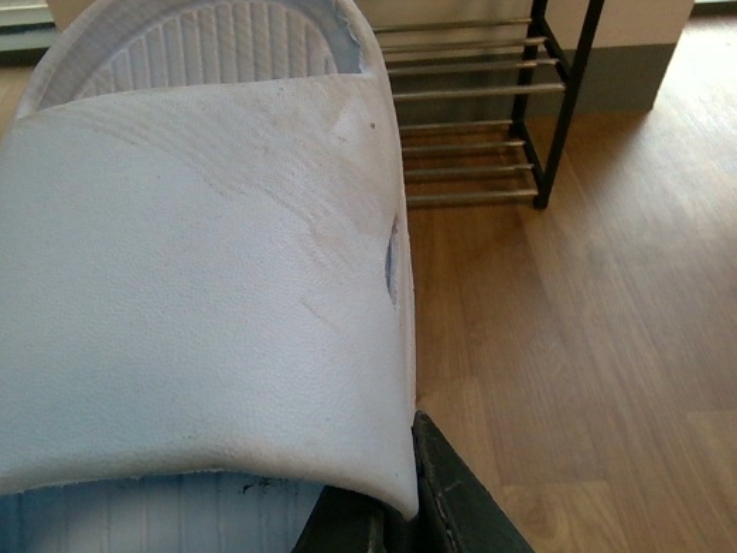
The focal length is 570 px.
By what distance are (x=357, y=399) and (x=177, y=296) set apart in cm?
2.7

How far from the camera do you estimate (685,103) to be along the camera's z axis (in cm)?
98.9

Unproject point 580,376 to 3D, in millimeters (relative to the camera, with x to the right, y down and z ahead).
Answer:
(236, 112, 628)

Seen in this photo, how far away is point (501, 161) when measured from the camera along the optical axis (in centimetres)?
87.9

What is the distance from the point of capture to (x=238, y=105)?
89mm

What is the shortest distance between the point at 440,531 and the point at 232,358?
0.109ft

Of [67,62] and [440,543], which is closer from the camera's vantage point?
[440,543]

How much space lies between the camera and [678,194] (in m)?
0.825

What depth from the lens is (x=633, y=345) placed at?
65.3 cm

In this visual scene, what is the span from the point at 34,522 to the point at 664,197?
2.903 ft

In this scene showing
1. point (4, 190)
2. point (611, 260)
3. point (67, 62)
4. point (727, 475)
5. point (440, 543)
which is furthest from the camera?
point (611, 260)

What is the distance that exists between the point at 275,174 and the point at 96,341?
0.034 meters

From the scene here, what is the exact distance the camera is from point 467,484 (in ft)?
0.242

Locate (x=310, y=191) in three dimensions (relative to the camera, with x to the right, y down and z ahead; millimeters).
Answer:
(-9, -13, 84)

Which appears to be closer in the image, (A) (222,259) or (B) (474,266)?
(A) (222,259)

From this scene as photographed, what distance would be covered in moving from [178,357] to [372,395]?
0.085 feet

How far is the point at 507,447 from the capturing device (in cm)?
57.4

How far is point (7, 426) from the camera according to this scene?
6.4 centimetres

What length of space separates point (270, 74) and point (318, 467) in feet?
0.279

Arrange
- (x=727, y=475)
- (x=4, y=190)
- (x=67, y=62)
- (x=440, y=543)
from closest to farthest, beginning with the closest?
(x=440, y=543), (x=4, y=190), (x=67, y=62), (x=727, y=475)

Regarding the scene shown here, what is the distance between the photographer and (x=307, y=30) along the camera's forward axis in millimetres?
117

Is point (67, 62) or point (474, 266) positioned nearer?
point (67, 62)

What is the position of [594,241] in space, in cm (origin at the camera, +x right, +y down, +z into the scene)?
(30.3, -4.7, 76.7)
